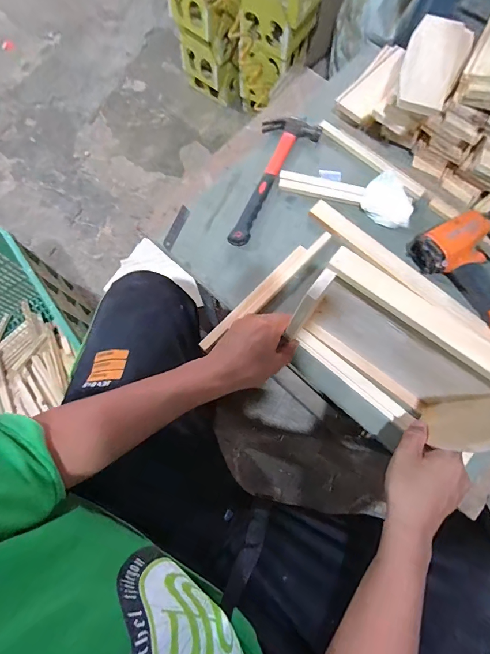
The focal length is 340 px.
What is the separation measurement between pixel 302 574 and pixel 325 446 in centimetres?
51.1

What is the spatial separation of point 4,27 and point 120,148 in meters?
0.667

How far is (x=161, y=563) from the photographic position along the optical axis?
32.8 centimetres

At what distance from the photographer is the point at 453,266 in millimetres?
519

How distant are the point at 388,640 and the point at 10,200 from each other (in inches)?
55.97

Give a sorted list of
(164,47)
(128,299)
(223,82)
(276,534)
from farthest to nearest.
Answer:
(164,47), (223,82), (128,299), (276,534)

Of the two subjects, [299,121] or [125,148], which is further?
[125,148]

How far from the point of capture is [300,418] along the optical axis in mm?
936

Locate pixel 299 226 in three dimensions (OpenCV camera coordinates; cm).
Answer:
(9.3, -17.1, 58.3)

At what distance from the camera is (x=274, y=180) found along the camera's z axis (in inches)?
23.34

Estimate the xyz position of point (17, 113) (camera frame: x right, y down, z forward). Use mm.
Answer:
(-810, -757, 1217)

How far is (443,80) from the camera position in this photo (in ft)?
1.605

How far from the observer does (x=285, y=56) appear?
3.208 ft

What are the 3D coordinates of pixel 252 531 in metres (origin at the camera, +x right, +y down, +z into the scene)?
(0.010, 0.252, 0.423)

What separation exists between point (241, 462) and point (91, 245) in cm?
81.2

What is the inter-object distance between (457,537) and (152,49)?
170.6 cm

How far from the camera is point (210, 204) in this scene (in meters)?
0.589

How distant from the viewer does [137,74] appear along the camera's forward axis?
50.87 inches

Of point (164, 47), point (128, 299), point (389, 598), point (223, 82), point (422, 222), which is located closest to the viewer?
point (389, 598)

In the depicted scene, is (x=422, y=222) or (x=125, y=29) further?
(x=125, y=29)

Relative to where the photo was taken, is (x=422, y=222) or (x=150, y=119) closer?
(x=422, y=222)

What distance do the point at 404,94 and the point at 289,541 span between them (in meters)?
0.633

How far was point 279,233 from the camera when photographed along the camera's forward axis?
1.902ft
